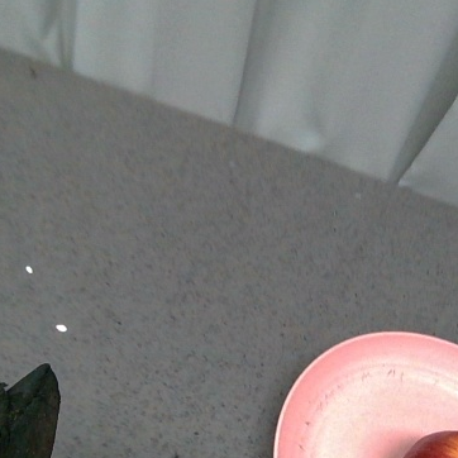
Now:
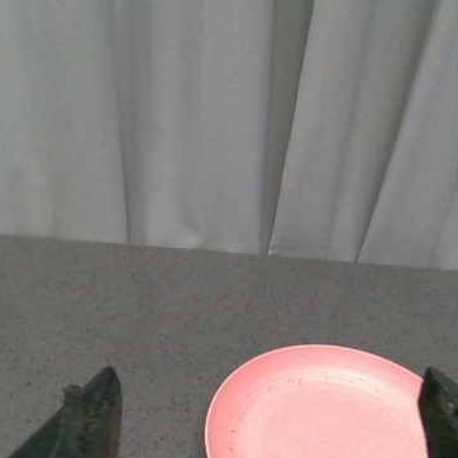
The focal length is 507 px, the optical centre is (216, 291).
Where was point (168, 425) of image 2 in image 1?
[233, 390]
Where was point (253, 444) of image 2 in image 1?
[328, 447]
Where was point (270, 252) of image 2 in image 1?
[401, 182]
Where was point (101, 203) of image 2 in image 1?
[213, 67]
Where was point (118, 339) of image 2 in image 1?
[196, 256]
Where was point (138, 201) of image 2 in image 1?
[259, 77]
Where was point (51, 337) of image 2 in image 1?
[119, 231]
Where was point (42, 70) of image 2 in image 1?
out of view
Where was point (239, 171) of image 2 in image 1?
[402, 70]
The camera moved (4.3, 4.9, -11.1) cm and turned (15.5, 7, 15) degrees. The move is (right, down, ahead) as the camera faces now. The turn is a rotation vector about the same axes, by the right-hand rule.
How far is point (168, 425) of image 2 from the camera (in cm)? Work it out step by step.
Same point in image 1: (233, 390)
Lens distortion: small
With the camera's turn undone = (233, 390) rotated by (-15.5, -7, -15) degrees = (217, 542)
Disparity in y = 542 - 425 = 117 px
Pixels from centre = 542 - 291 = 251 px
Depth = (focal length * move down - pixels from centre * move ahead) / disparity = (507 * 4.9 - 251 * (-11.1)) / 117 = (2484.3 - (-2786.1)) / 117 = 5270.4 / 117 = 45.0 cm
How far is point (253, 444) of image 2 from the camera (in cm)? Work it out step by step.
Same point in image 1: (328, 447)
Lens distortion: small
With the camera's turn undone = (328, 447) rotated by (-15.5, -7, -15) degrees = (333, 575)
Disparity in y = 575 - 444 = 131 px
Pixels from centre = 575 - 291 = 284 px
Depth = (focal length * move down - pixels from centre * move ahead) / disparity = (507 * 4.9 - 284 * (-11.1)) / 131 = (2484.3 - (-3152.4)) / 131 = 5636.7 / 131 = 43.0 cm
